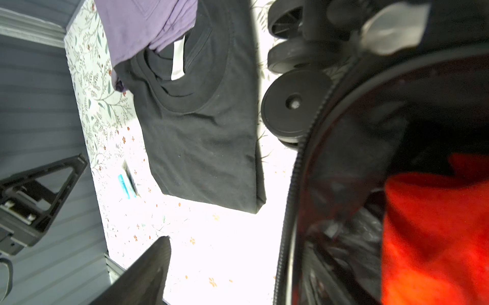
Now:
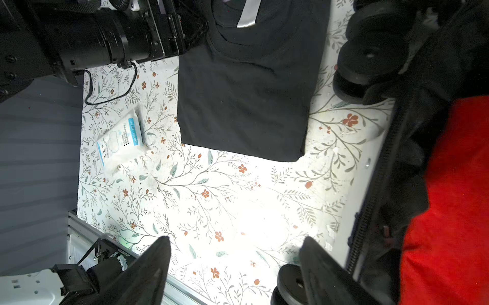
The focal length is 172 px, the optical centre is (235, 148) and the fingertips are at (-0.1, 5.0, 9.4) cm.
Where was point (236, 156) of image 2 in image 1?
[208, 206]
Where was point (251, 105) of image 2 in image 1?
[203, 157]
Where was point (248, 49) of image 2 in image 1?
[187, 100]
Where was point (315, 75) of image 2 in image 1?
[252, 118]
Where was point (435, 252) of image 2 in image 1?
out of view
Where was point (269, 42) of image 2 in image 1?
[203, 89]
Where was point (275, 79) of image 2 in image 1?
[217, 129]
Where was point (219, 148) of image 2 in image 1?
[190, 199]
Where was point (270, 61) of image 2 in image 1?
[208, 109]
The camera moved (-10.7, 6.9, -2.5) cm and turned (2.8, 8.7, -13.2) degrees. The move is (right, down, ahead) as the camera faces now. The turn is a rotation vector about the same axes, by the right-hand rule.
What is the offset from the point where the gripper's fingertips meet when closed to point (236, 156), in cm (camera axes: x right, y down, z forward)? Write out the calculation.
Match in image 1: (208, 206)
Lens distortion: small
Without the rotation = (208, 206) rotated by (-2.8, -8.7, 13.2) degrees = (165, 207)
Parallax in x = 165 - 236 = -71 px
Pixels from centre = 165 - 235 = -70 px
Depth = (focal length * move right - pixels from centre * move ahead) / parallax = (172 * (-10.7) - (-70) * (-2.5)) / (-71) = (-1840.4 - 175) / (-71) = -2015.4 / (-71) = 28.4 cm
Right of the camera = (x - centre x) * depth / focal length = (236 - 235) * 28.4 / 172 = 0.2 cm
Down from the camera = (y - centre y) * depth / focal length = (156 - 148) * 28.4 / 172 = 1.3 cm
Offset = (right, down, depth) - fingertips = (0.2, 1.3, 28.4) - (-0.1, 5.0, 9.4) = (0.3, -3.7, 19.0) cm
If I closed now, would that point be between the fingertips? no
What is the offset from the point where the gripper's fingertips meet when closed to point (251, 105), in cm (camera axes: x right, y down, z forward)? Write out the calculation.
Match in image 1: (203, 157)
Lens distortion: small
Without the rotation = (203, 157) rotated by (-2.8, -8.7, 13.2) degrees = (173, 155)
Parallax in x = 173 - 251 = -78 px
Pixels from centre = 173 - 235 = -62 px
Depth = (focal length * move right - pixels from centre * move ahead) / parallax = (172 * (-10.7) - (-62) * (-2.5)) / (-78) = (-1840.4 - 155) / (-78) = -1995.4 / (-78) = 25.6 cm
Right of the camera ≈ 2.4 cm
Down from the camera ≈ -6.1 cm
Offset = (right, down, depth) - fingertips = (2.4, -6.1, 25.6) - (-0.1, 5.0, 9.4) = (2.5, -11.1, 16.2) cm
If I closed now, would that point be between the fingertips? no
